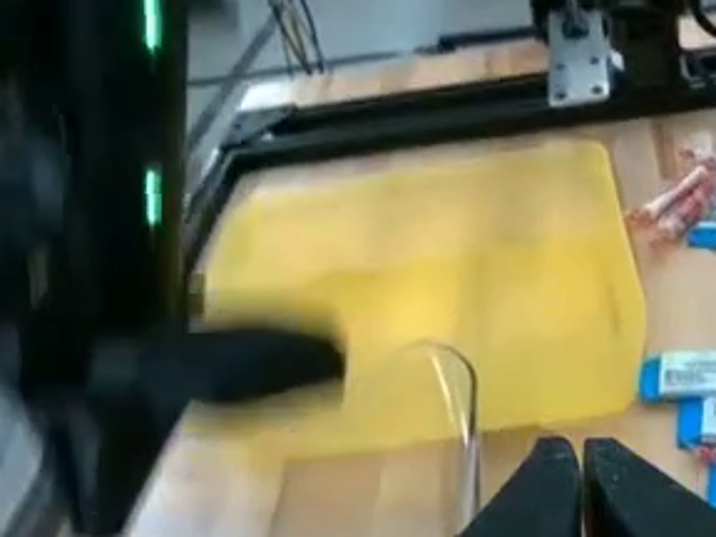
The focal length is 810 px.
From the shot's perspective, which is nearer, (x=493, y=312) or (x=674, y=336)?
(x=674, y=336)

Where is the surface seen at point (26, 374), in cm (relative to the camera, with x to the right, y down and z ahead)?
(-10.6, 3.5, 28.4)

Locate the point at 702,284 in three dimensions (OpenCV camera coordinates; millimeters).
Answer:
(214, 9, 474)

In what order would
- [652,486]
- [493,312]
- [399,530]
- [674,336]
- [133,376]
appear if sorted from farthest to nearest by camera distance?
[493,312], [674,336], [399,530], [133,376], [652,486]

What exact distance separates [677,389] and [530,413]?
3.16 inches

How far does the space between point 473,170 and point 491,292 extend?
0.09 m

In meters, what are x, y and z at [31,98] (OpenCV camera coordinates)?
(-0.096, -0.050, 0.268)

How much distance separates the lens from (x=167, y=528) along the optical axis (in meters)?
0.46

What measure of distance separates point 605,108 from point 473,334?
0.26m

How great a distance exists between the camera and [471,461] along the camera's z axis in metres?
0.42

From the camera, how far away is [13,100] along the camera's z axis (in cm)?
26.4

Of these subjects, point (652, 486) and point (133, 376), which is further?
point (133, 376)

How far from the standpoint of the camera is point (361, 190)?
0.57 metres

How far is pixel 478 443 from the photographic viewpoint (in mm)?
431

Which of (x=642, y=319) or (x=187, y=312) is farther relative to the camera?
(x=642, y=319)

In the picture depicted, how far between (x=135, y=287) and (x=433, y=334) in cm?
26.0

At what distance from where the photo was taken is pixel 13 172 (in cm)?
26.5

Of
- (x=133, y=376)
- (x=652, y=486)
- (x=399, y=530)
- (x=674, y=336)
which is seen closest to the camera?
(x=652, y=486)

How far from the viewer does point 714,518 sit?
73 millimetres

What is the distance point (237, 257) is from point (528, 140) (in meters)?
0.27

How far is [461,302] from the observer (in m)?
0.53

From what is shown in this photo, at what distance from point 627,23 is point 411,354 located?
32.6 centimetres

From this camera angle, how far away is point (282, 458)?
1.537ft
